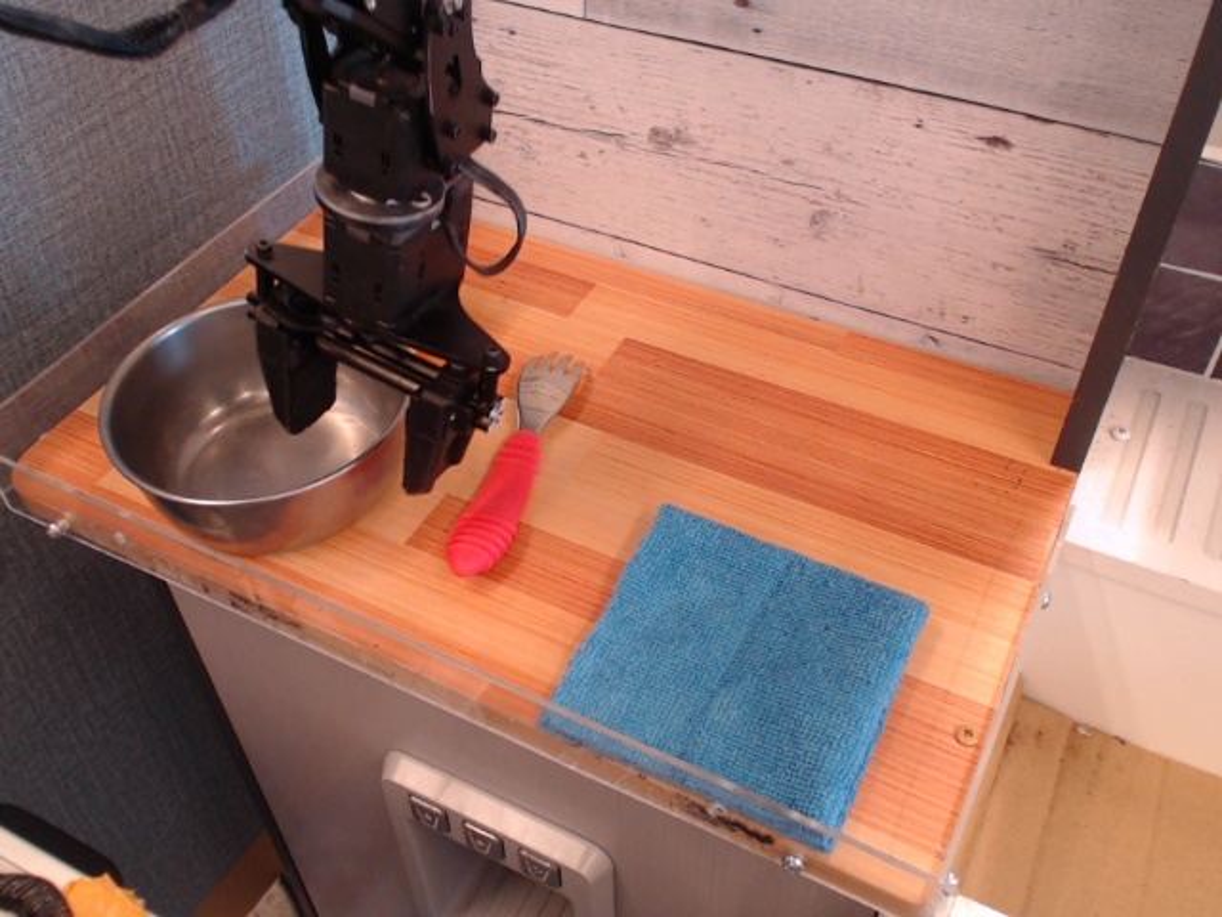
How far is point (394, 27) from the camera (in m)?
0.300
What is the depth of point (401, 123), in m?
0.331
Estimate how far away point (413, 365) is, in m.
0.396
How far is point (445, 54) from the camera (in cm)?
32.0
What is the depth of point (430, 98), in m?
0.323
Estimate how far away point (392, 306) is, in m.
0.372
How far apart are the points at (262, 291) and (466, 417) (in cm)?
8.8
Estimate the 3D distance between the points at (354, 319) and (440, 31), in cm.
10.4
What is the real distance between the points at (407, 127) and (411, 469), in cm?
12.4
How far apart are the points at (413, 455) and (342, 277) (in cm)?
6.6
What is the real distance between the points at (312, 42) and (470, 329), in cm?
10.1
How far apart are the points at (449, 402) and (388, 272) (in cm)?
4.7
